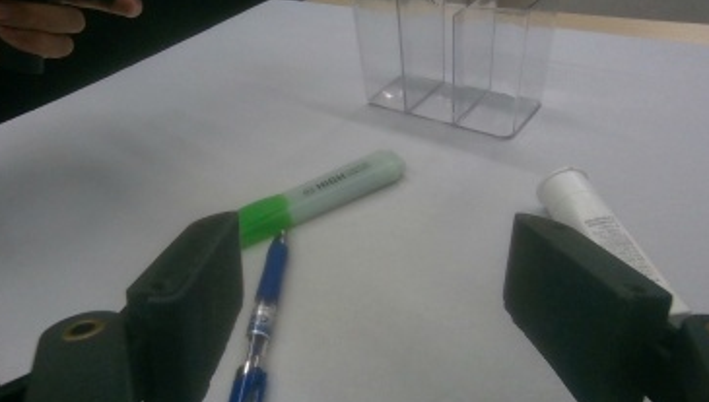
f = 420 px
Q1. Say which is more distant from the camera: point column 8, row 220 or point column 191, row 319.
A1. Point column 8, row 220 is farther.

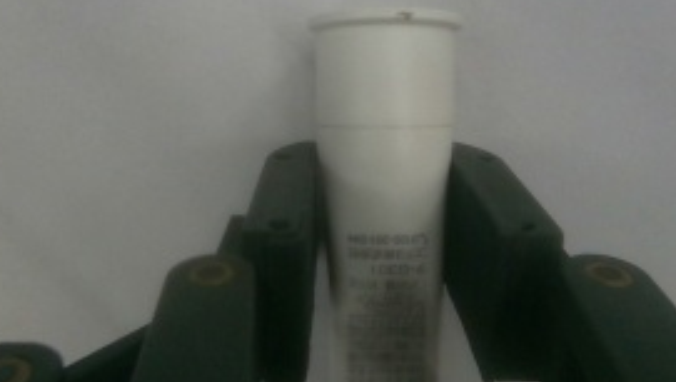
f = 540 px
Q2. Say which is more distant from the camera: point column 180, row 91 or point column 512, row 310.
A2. Point column 180, row 91 is farther.

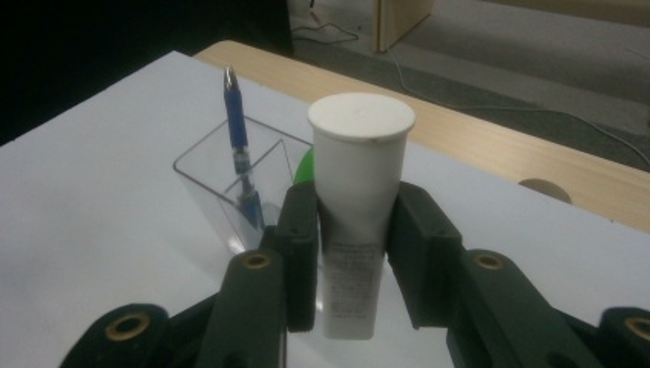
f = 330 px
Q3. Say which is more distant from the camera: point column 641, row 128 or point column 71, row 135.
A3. Point column 641, row 128 is farther.

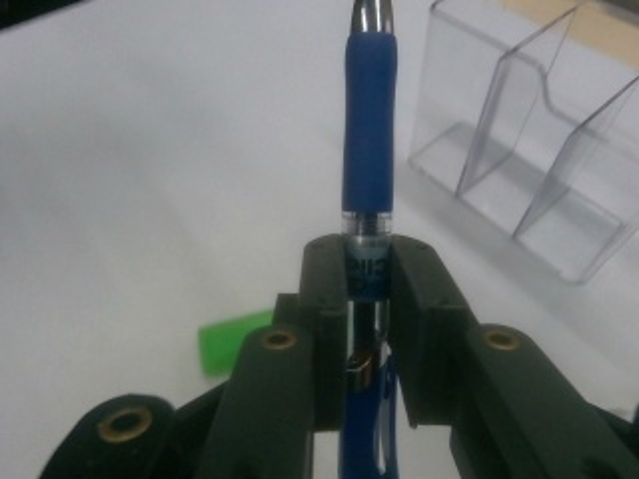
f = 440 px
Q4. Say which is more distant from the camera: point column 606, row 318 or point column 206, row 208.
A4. Point column 206, row 208 is farther.

